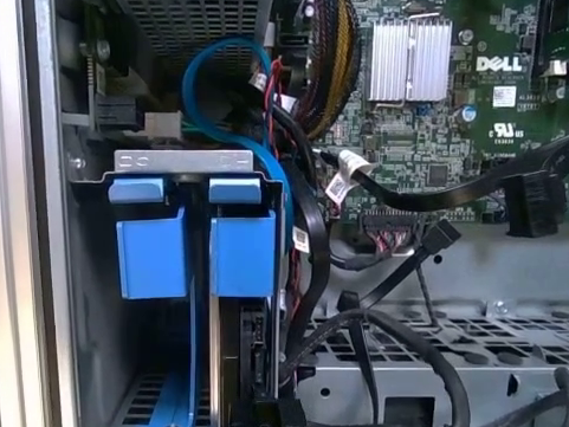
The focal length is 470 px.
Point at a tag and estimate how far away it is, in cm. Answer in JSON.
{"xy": [301, 238], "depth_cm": 19.3}
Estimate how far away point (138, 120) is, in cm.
16.7
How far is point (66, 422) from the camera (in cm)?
15.3
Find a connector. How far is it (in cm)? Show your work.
Pixel: (443, 233)
Edge pixels: (427, 250), (452, 225)
Span in the image = √((452 - 427)² + (250 - 225)²) = 35 px
Physical span ≈ 1.9 cm
Depth = focal length · physical span / span in the image = 470 · 1.9 / 35 = 25.5 cm
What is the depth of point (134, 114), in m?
0.162
